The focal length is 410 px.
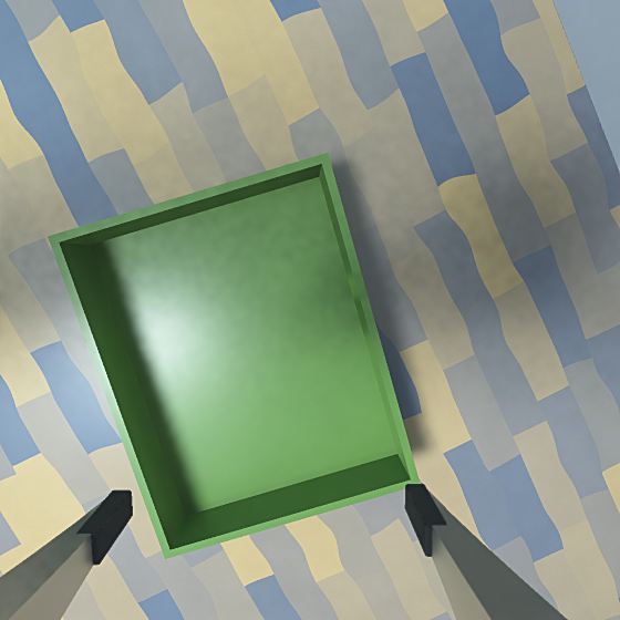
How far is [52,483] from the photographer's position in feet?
0.891

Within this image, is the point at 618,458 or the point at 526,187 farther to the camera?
the point at 618,458

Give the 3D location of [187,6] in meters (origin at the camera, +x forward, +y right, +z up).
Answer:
(0.242, -0.072, 0.178)

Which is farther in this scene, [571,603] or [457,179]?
[571,603]

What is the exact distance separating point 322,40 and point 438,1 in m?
0.073

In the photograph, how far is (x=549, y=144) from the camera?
255 mm

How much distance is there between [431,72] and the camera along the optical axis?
24.9cm

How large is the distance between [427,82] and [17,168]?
0.834 ft

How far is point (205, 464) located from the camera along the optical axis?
26.9cm

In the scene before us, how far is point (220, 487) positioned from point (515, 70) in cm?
32.1

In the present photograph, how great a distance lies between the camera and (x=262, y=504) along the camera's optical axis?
0.259m

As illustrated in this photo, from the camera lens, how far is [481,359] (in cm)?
26.9

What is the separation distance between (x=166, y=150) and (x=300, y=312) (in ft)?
0.421

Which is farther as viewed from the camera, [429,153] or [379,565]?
[379,565]

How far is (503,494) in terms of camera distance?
28.0cm

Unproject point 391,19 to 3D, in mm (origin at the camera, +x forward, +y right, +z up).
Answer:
(245, 48, 173)

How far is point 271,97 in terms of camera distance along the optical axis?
248mm

